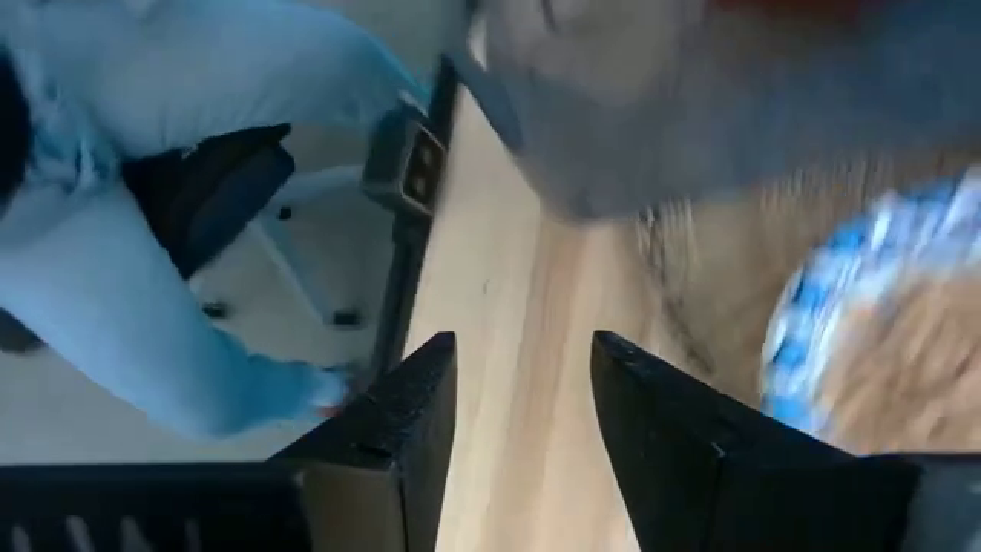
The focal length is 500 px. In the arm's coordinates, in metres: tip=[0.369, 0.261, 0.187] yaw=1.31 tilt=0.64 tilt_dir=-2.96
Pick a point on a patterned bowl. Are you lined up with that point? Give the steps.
Patterned bowl: pixel (888, 331)
Going straight down, the gripper lands at: (608, 378)
Error right in the picture ≈ 0.132 m
Error up in the picture ≈ 0.021 m
Picture right, in the arm's axes = (cos(yaw), sin(yaw)) = (cos(1.31), sin(1.31)) = (0.258, 0.966)
Picture up, in the arm's axes = (-sin(yaw), cos(yaw)) = (-0.966, 0.258)
Move = error right × picture right + error up × picture up = 0.132 × (0.258, 0.966) + 0.021 × (-0.966, 0.258) = (0.014, 0.133) m
New position = tip + move = (0.369, 0.261) + (0.014, 0.133) = (0.383, 0.394) m
Distance to move = √(0.014² + 0.133²) = 0.134 m
Lined up (within 0.02 m)? 0.134 ≥ 0.02, so no
